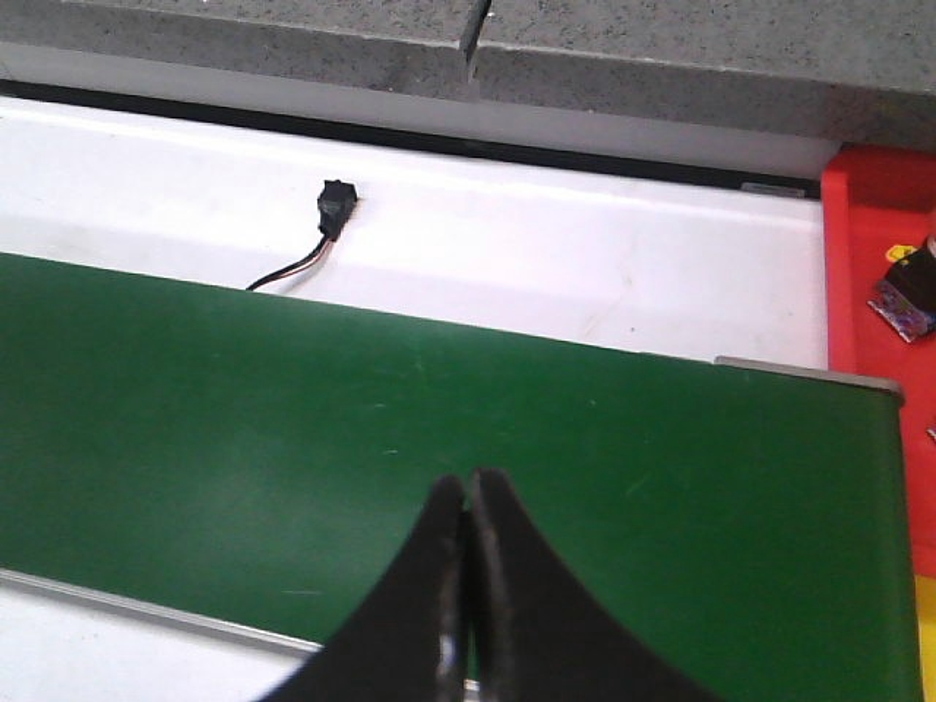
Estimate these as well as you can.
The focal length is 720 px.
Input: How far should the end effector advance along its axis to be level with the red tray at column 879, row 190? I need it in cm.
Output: Roughly 33.9 centimeters ahead of the tips.
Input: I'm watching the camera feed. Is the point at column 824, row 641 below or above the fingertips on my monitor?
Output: In the image, the point at column 824, row 641 is below the fingertips.
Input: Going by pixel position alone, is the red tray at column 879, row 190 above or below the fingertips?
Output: The red tray at column 879, row 190 appears above the fingertips in the frame.
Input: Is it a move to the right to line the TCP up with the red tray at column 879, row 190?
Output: Yes
